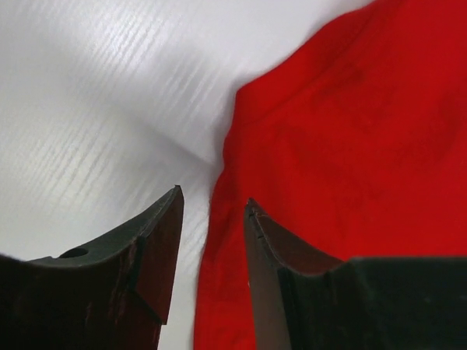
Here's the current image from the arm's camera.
[request] Is the red t-shirt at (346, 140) left or right of the robot hand?
[reply] Right
[request] How much more forward travel do the fingers need to be level with the red t-shirt?
[reply] About 3.9cm
